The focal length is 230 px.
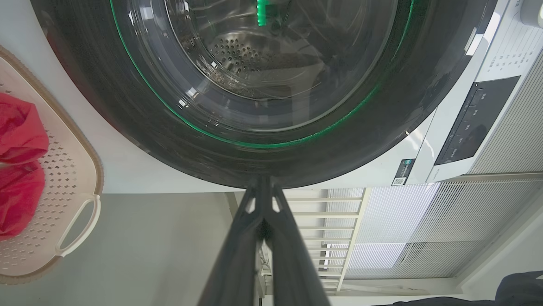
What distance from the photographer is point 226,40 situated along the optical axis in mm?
303

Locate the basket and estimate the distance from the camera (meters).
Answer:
(78, 169), 0.384 meters

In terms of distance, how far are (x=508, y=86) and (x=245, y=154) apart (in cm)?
37.6

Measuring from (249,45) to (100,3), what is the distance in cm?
17.3

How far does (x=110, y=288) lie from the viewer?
1.837 feet

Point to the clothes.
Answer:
(3,137)

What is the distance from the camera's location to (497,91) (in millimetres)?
307

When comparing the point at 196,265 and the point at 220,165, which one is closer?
the point at 220,165

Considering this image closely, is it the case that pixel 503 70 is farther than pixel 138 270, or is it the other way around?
pixel 138 270

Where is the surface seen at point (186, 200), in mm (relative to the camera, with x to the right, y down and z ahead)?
(-383, 211, 1014)

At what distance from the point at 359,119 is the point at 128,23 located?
0.307 m

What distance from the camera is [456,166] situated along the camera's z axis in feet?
1.314

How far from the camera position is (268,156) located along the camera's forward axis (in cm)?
34.5

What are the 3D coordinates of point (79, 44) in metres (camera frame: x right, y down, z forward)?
(-0.219, -0.123, 0.239)

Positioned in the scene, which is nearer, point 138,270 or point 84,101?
point 84,101

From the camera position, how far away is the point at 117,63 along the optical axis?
0.260 metres

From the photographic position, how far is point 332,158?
336 millimetres

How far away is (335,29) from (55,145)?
47.0 centimetres

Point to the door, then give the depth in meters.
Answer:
[105, 76], 0.263 meters

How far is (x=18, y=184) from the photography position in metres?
0.332
